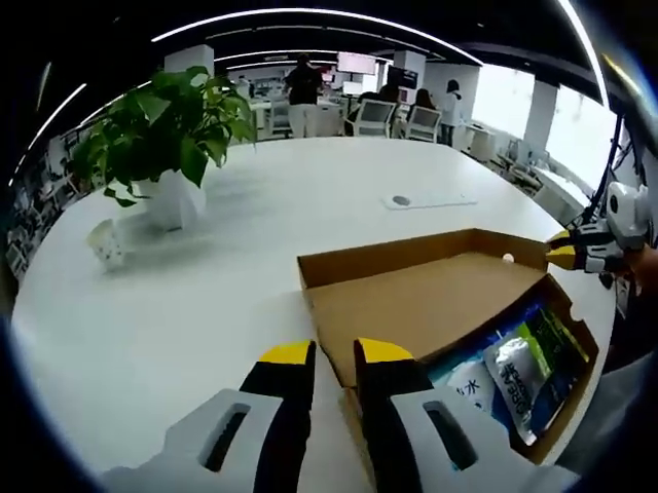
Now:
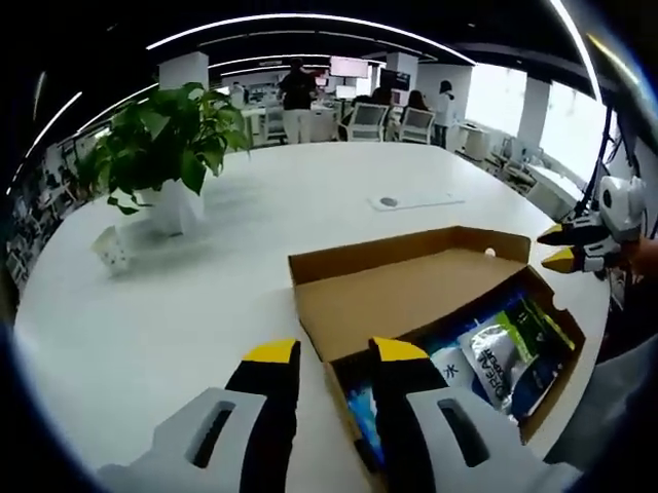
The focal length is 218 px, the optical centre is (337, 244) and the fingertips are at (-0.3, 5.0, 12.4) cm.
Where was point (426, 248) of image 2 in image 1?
[444, 251]
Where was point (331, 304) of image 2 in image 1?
[344, 308]
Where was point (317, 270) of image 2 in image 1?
[329, 273]
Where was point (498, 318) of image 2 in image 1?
[519, 330]
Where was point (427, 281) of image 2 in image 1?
[449, 290]
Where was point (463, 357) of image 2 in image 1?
[485, 372]
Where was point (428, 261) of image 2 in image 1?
[444, 265]
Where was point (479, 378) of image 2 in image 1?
[502, 394]
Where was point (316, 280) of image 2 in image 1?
[329, 284]
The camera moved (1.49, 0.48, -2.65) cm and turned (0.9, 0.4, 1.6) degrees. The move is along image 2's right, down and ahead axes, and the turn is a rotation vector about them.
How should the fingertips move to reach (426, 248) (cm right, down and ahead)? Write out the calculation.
Match in image 1: (444, 251)
Lens distortion: too large to triangulate
Depth ≈ 32.5 cm
Right of the camera ≈ 14.1 cm
Down from the camera ≈ 0.5 cm
From the fingertips = (right, down, depth) - fingertips = (14.1, 0.5, 32.5) - (-0.3, 5.0, 12.4) = (14.4, -4.5, 20.1) cm
Between the fingers? no
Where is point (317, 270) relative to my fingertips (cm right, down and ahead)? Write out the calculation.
Match in image 1: (329, 273)
Lens distortion: small
Corrected for the turn = (329, 273) rotated by (-0.9, -0.4, -1.6) degrees = (328, 277)
Parallax in x = 328 - 317 = 11 px
Pixels from centre = 328 - 337 = -9 px
Depth = (focal length * move right - pixels from centre * move ahead) / parallax = (218 * 1.49 - (-9) * (-2.65)) / 11 = (324.82 - 23.85) / 11 = 300.97 / 11 = 27.4 cm
Right of the camera = (x - centre x) * depth / focal length = (317 - 337) * 27.4 / 218 = -2.5 cm
Down from the camera = (y - centre y) * depth / focal length = (270 - 244) * 27.4 / 218 = 3.3 cm
From the fingertips = (right, down, depth) - fingertips = (-2.5, 3.3, 27.4) - (-0.3, 5.0, 12.4) = (-2.2, -1.7, 15.0) cm
Between the fingers? no
